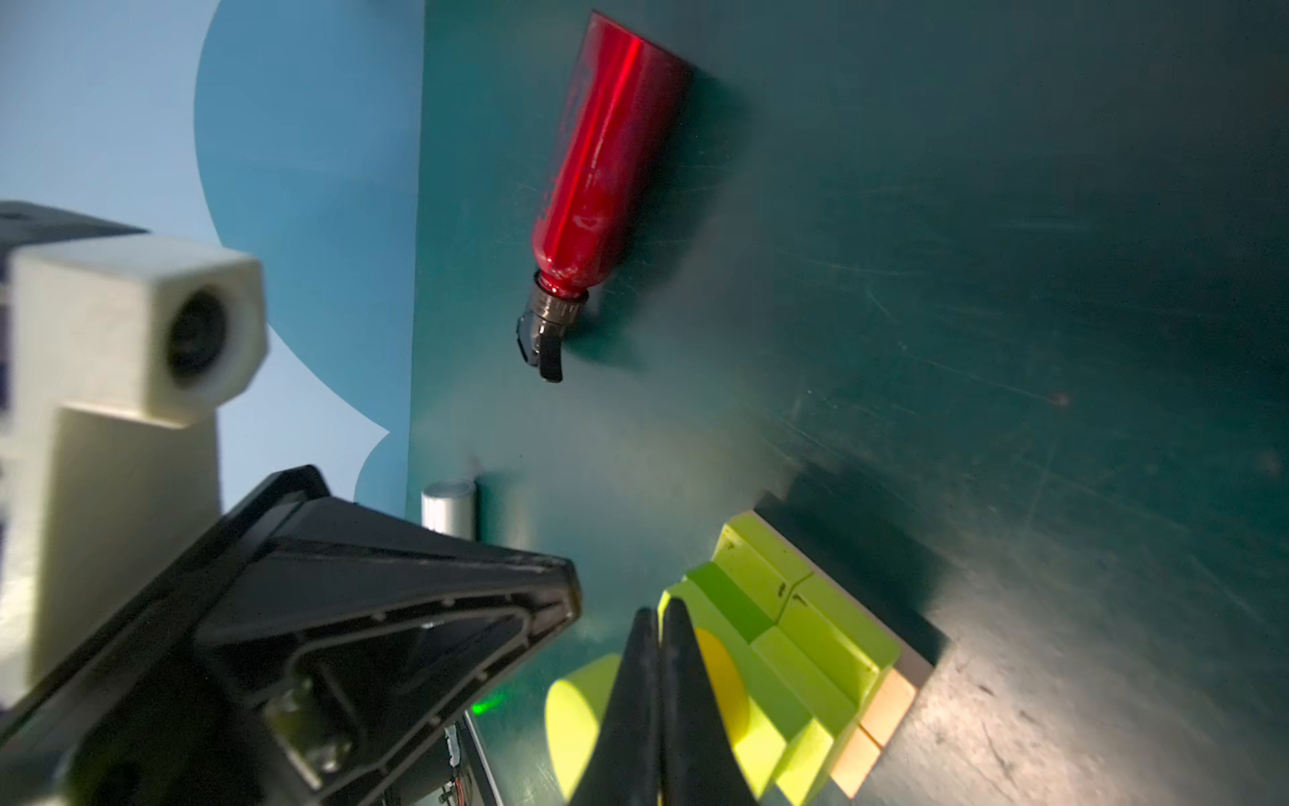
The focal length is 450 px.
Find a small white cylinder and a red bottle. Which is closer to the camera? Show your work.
Small white cylinder: pixel (450, 496), depth ≈ 41.1 cm
Red bottle: pixel (628, 79), depth ≈ 18.2 cm
Compare the depths: 18.2 < 41.1
Answer: red bottle
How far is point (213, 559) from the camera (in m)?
0.115
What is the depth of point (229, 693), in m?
0.094
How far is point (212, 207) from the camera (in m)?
0.483
